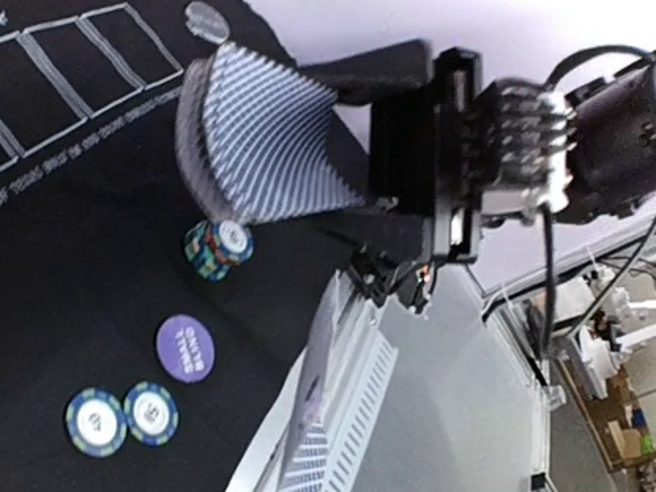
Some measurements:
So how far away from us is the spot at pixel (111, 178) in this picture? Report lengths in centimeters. 36.9 centimeters
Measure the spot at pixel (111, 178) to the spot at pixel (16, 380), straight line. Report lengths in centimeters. 17.1 centimeters
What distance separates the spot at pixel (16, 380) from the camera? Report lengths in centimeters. 25.0 centimeters
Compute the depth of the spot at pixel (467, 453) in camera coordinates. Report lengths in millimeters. 612 millimeters
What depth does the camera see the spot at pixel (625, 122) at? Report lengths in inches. 8.5 inches
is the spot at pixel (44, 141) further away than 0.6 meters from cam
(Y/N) N
